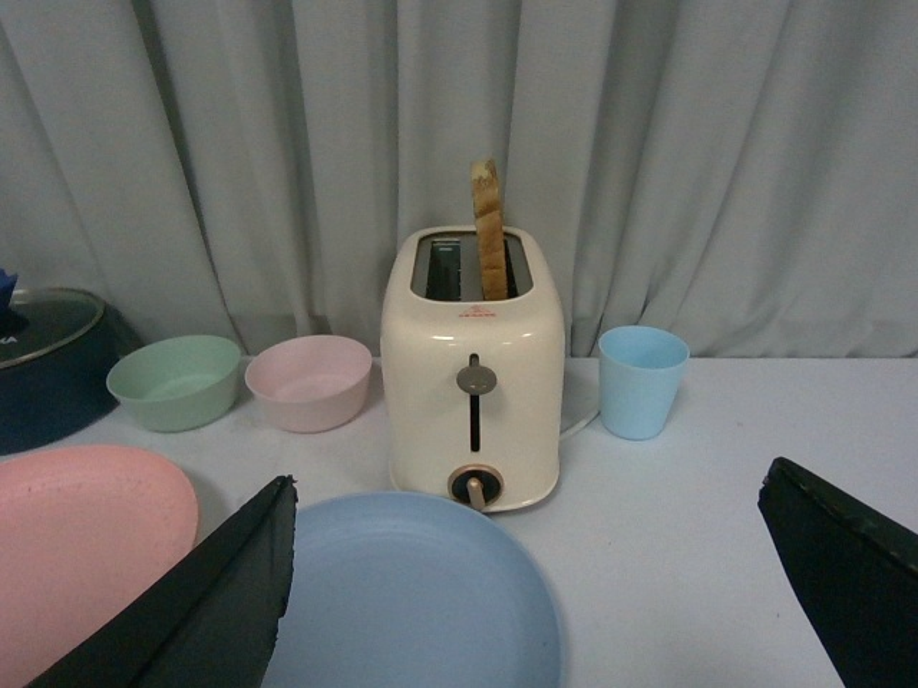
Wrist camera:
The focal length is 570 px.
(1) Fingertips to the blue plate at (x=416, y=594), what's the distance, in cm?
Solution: 30 cm
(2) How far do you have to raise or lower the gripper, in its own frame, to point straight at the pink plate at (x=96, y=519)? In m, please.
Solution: down by 0.26 m
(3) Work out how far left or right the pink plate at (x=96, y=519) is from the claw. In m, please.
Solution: left by 0.28 m
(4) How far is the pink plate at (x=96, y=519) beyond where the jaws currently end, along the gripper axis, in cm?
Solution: 23 cm
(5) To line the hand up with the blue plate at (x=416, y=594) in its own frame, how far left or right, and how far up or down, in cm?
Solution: left by 4 cm; down by 25 cm
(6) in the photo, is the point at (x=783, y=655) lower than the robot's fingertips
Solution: yes
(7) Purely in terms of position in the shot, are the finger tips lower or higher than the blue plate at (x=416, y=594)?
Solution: higher
